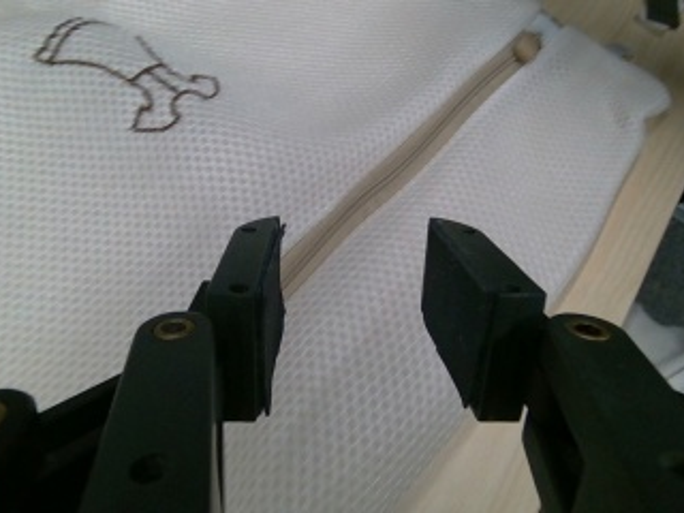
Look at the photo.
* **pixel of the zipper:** [405, 154]
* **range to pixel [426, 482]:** 16 cm
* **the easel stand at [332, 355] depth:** not in this picture
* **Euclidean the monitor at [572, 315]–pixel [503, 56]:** no monitor in view
